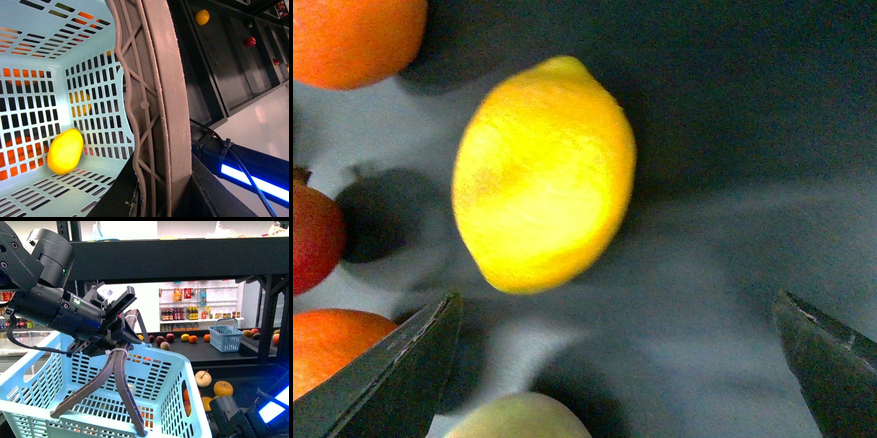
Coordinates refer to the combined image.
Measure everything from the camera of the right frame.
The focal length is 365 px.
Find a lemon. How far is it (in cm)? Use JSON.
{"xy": [543, 173], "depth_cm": 11.3}
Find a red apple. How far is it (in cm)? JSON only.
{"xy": [311, 233], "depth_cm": 18.8}
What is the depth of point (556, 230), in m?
0.12
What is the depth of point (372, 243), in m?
0.24
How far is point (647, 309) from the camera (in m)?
0.16
